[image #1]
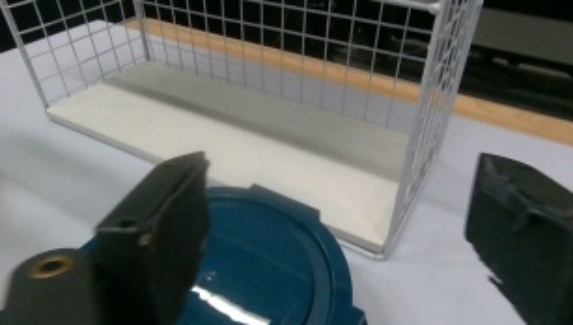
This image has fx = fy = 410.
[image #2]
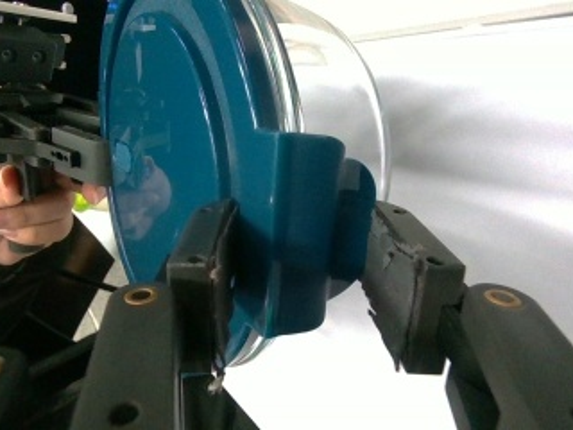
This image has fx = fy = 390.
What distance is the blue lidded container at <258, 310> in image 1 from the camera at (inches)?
7.6 in
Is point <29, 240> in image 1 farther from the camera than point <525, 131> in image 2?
Yes
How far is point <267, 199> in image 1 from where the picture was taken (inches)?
10.0 in
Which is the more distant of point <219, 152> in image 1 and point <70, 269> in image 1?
Point <219, 152> in image 1
